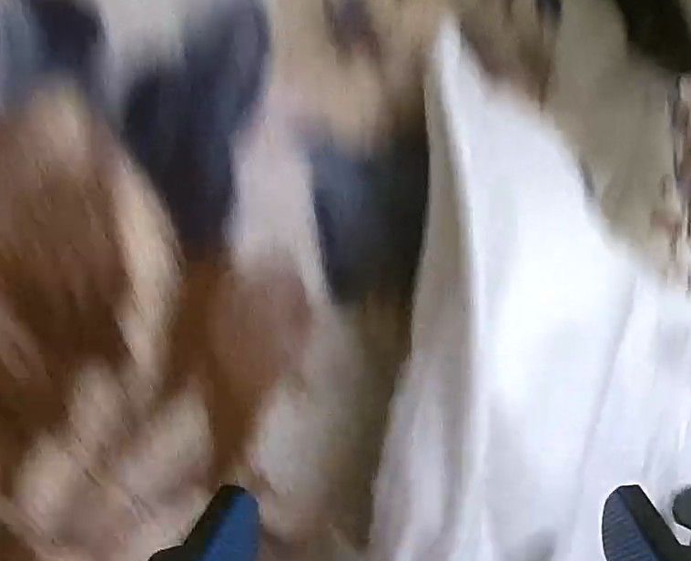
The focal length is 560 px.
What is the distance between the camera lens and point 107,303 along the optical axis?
0.095m

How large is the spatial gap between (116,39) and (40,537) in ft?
0.296

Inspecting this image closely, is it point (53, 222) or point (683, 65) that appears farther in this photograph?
point (683, 65)

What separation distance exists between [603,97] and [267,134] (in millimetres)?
167

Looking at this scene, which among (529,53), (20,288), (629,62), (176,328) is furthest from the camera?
(629,62)

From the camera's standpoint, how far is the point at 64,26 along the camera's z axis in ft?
0.269

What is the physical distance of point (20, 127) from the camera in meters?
0.080

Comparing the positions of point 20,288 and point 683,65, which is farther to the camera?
point 683,65

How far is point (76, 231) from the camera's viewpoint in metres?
0.090

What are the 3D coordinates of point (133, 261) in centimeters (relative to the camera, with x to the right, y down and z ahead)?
(-3.9, -0.4, 9.8)

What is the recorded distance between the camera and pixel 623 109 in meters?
0.231

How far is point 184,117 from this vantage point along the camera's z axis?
10.2cm

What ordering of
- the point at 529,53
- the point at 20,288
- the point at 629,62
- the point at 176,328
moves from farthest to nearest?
the point at 629,62
the point at 529,53
the point at 176,328
the point at 20,288

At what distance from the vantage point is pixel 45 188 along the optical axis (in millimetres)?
85

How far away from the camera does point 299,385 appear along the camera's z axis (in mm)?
128

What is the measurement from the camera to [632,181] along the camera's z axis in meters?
0.244

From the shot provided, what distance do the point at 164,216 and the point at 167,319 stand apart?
0.019 m

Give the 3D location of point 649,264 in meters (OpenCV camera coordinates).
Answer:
(0.163, -0.011, 0.271)

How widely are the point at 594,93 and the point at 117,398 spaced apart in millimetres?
207

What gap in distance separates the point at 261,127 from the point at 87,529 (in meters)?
0.088

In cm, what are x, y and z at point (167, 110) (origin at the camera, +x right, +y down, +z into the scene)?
(-3.4, -3.2, 10.0)

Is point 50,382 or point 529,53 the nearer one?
point 50,382

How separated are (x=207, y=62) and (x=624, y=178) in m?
0.205
